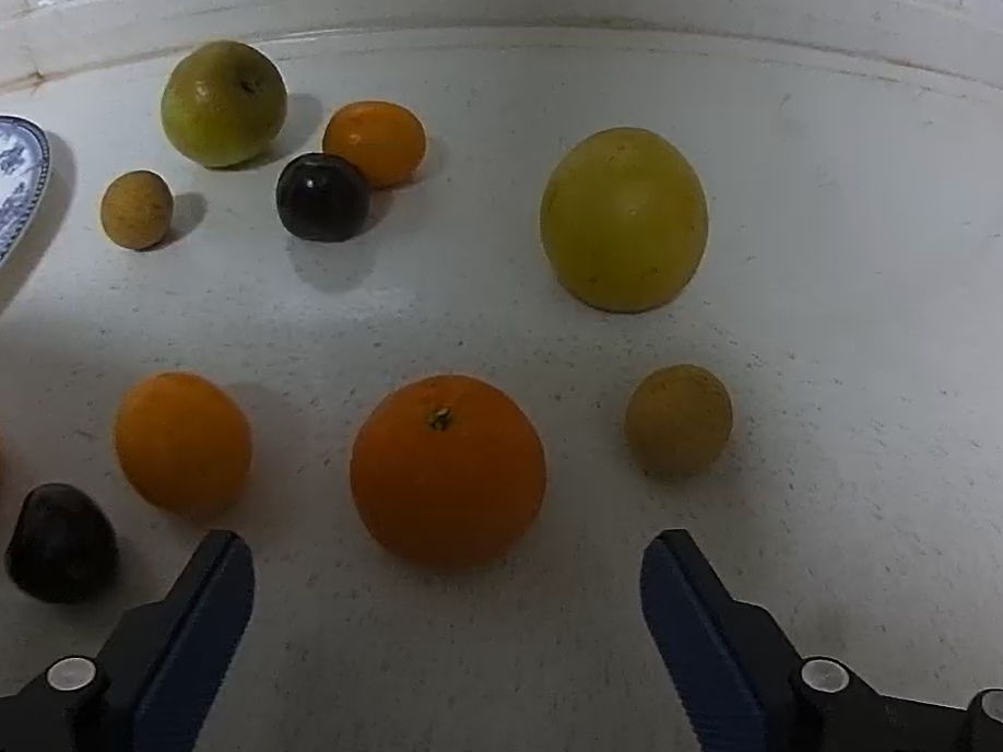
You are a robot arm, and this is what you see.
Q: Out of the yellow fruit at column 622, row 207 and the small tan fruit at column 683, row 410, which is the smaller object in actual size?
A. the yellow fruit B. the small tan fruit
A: B
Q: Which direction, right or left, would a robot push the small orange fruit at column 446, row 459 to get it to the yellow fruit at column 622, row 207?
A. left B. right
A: B
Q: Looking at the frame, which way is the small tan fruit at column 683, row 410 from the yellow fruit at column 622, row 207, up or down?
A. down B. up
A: A
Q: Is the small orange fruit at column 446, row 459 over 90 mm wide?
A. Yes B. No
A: B
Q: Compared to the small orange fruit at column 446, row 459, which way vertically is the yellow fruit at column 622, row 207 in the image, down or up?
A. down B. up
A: B
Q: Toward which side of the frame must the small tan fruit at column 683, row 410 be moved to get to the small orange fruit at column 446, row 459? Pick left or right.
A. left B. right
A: A
